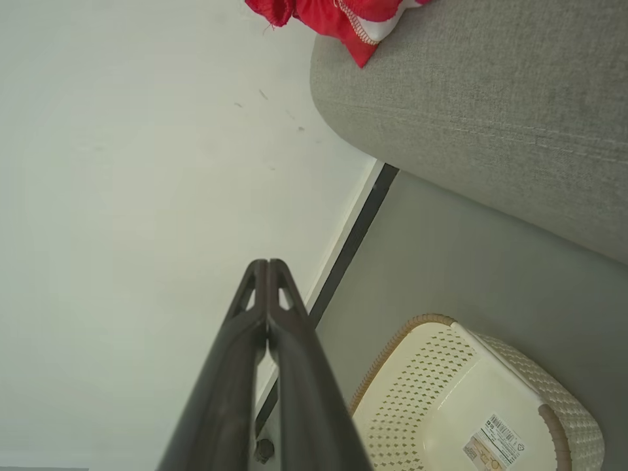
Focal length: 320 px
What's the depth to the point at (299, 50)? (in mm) It's 557 mm away.
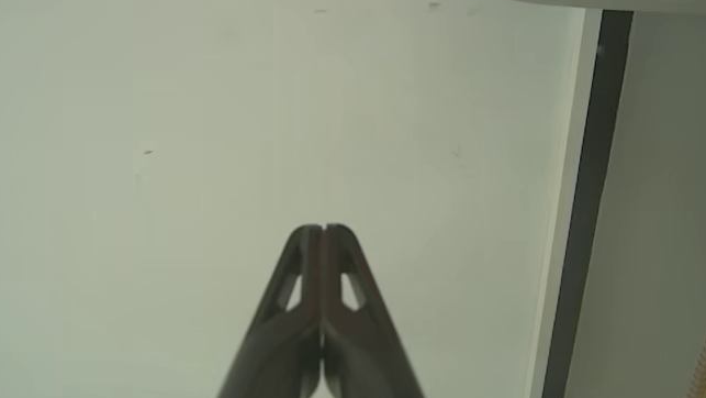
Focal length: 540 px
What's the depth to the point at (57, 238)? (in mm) It's 641 mm away.
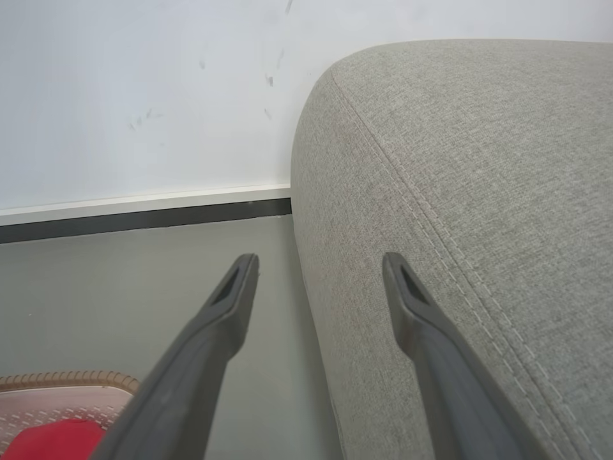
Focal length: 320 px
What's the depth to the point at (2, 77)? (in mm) It's 404 mm away.
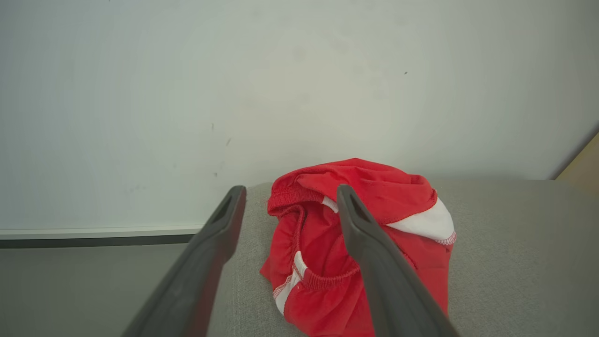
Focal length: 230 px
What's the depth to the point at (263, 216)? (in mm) It's 356 mm away.
